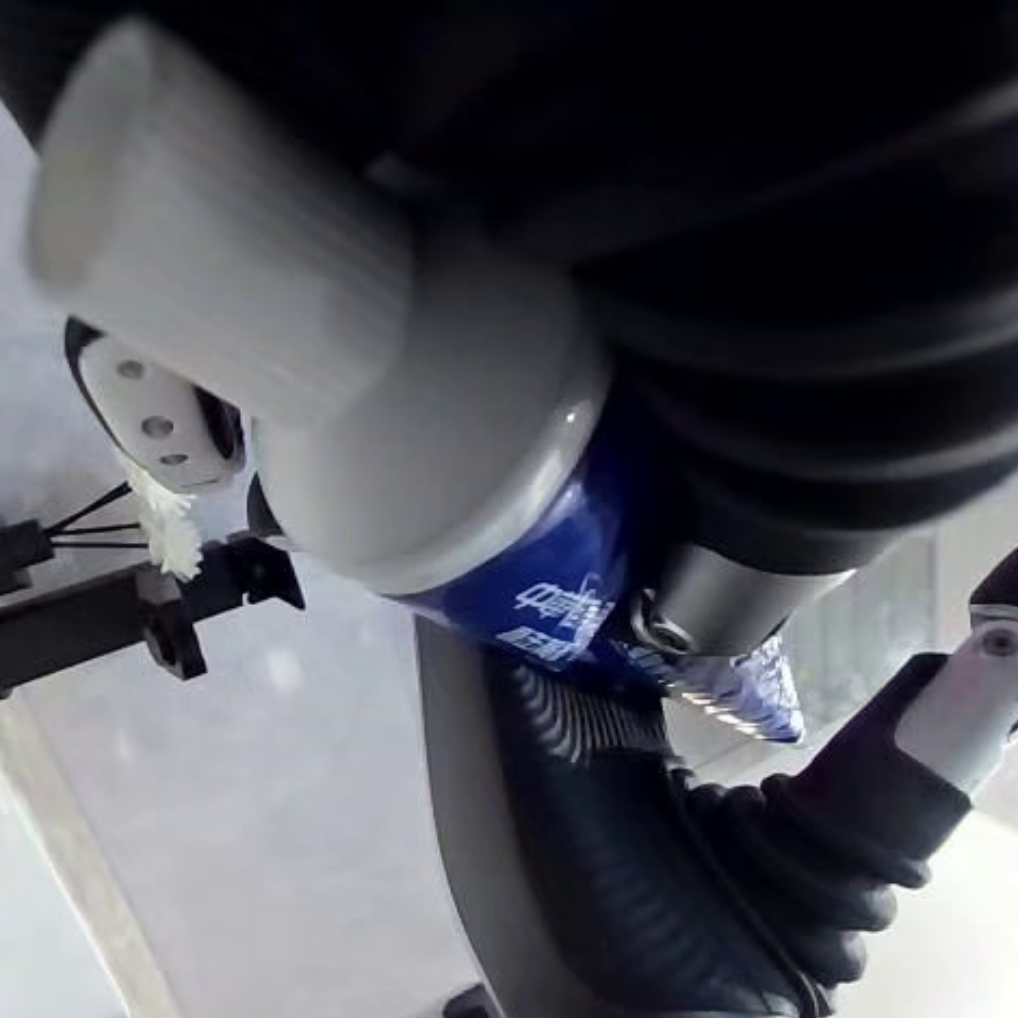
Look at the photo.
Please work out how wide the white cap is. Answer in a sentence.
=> Side to side, the width of the white cap is about 2.2 cm.
